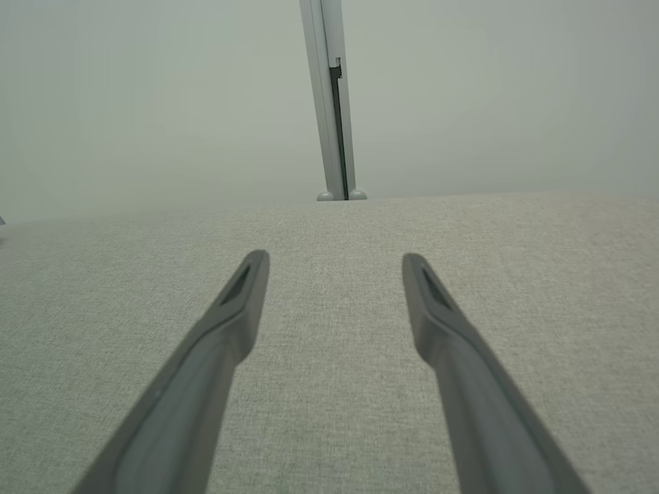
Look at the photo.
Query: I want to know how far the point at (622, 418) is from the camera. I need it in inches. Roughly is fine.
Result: 7 inches
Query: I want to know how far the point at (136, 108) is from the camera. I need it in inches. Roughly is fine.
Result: 28 inches
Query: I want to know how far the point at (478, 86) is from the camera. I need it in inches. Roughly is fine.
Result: 22 inches
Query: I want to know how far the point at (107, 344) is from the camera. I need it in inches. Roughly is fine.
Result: 10 inches
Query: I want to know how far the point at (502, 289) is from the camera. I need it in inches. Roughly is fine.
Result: 10 inches
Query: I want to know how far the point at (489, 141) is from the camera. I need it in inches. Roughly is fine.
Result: 24 inches
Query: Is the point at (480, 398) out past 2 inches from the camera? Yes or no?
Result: yes
